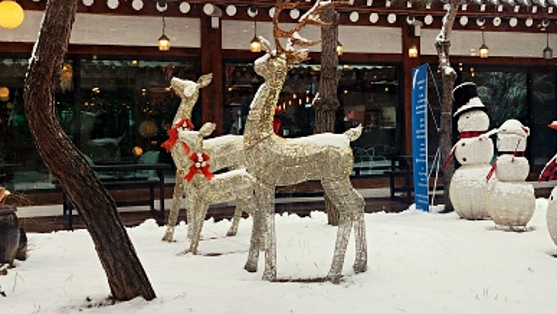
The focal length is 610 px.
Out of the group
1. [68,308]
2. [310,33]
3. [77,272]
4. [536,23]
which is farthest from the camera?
[536,23]

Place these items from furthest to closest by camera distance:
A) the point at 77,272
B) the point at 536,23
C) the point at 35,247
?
the point at 536,23 → the point at 35,247 → the point at 77,272

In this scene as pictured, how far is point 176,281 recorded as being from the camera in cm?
455

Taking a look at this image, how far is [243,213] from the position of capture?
7.17m

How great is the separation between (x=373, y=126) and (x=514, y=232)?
16.3 feet

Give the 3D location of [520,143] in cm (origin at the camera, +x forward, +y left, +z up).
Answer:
(639, -255, 15)

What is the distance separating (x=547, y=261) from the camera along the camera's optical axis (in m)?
4.96

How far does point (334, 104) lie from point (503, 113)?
19.0 ft

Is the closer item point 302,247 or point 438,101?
point 302,247

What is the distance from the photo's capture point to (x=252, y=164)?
15.4 feet

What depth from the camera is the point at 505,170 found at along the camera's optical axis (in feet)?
20.8

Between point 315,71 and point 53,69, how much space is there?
23.3ft

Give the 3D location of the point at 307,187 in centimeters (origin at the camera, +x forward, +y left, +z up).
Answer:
(1027, -48, -50)

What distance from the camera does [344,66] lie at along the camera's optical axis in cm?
1074

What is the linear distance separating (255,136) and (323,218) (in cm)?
349

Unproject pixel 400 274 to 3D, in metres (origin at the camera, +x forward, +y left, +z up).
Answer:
(4.75, -0.94, -0.89)

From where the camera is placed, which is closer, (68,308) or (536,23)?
(68,308)

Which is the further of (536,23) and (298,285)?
(536,23)

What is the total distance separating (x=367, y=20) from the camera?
412 inches

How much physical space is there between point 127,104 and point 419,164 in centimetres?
457

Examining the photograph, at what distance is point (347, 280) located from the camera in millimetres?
4619

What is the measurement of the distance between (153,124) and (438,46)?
4559 millimetres

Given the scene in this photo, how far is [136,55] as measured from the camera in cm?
949
